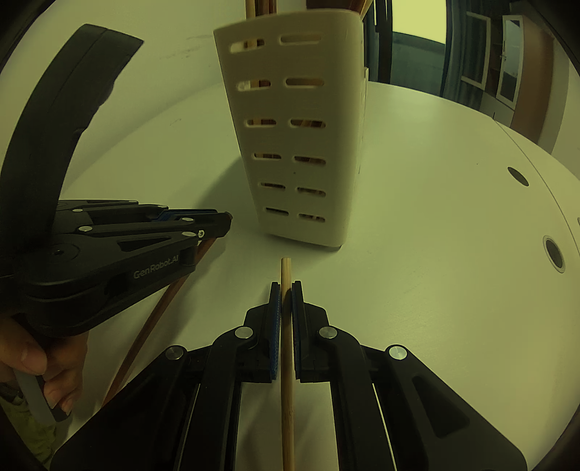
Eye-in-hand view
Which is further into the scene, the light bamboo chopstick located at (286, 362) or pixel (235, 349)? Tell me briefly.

The light bamboo chopstick located at (286, 362) is the farther one.

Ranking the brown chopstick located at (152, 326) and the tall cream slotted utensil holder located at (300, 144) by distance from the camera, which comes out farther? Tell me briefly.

The brown chopstick, it's more distant.

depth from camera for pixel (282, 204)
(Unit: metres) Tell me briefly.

Pixel (282, 204) sits about 0.158 metres away.

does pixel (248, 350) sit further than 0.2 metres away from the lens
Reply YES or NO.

NO

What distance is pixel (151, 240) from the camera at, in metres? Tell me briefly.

0.088 metres from the camera.

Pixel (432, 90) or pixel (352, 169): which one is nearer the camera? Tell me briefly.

Should be pixel (352, 169).

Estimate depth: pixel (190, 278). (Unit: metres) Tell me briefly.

That's 0.179 metres.

